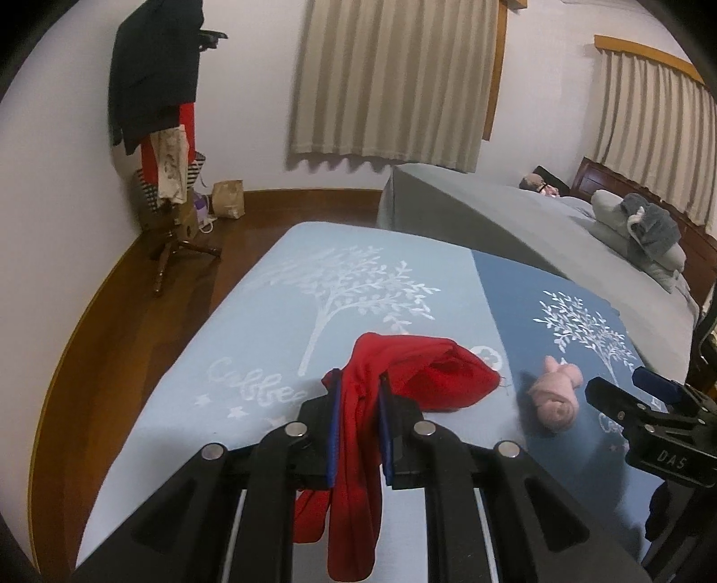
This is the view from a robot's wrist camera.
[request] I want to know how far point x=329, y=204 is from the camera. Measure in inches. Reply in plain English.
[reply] Its depth is about 77.5 inches.
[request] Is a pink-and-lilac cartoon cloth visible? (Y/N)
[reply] N
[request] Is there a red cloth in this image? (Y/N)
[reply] Y
